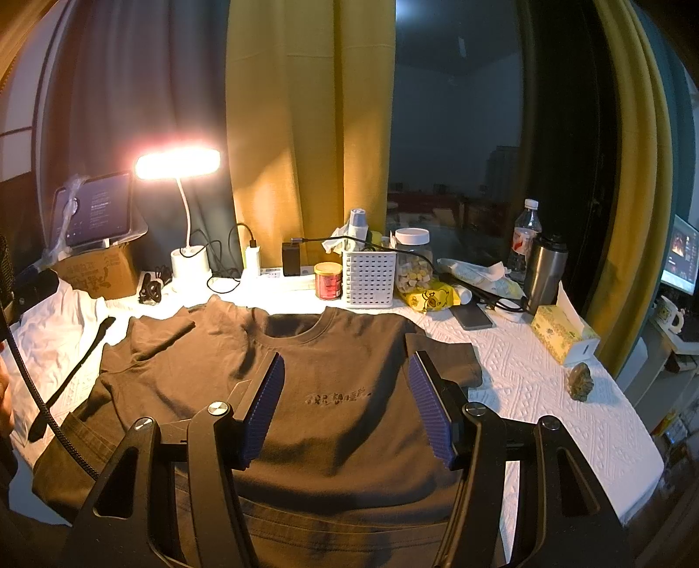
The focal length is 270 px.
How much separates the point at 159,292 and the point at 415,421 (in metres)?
0.56

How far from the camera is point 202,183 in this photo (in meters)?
0.49

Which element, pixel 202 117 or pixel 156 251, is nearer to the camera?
pixel 202 117

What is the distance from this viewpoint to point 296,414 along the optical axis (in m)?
0.29

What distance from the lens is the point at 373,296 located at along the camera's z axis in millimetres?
501

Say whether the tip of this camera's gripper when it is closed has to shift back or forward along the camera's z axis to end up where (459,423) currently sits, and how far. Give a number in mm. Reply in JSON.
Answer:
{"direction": "back", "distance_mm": 61}

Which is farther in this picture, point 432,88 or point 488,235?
point 488,235

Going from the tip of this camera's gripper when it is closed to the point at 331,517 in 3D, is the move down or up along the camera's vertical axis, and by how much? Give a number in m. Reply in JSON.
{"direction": "down", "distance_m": 0.174}

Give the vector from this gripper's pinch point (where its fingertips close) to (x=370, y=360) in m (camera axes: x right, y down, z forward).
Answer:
(0.033, 0.068, 0.238)

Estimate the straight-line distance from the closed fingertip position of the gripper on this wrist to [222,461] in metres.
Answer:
0.08

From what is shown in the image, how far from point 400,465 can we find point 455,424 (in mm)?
206

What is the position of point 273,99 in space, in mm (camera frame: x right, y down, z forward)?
(-130, -336, 389)

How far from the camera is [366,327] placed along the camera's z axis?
1.442ft

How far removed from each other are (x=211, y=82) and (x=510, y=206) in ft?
3.03

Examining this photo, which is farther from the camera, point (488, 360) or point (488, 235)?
point (488, 235)

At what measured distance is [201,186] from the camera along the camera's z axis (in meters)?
0.49

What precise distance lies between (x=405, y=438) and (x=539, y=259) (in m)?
0.43

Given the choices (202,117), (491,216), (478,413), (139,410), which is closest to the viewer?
(478,413)

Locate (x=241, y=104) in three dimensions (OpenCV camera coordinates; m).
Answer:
(-0.198, -0.347, 0.402)

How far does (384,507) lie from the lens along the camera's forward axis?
18.5cm

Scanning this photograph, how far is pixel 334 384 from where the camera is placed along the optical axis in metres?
0.34

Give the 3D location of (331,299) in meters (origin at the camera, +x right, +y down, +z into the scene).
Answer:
(-0.028, 0.028, 0.537)

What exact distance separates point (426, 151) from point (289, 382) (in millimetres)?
655

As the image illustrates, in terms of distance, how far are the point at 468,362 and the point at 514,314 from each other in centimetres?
17.8

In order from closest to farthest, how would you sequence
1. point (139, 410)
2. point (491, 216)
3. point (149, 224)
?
point (139, 410), point (149, 224), point (491, 216)

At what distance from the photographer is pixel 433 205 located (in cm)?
73.4

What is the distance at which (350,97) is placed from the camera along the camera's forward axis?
393 mm
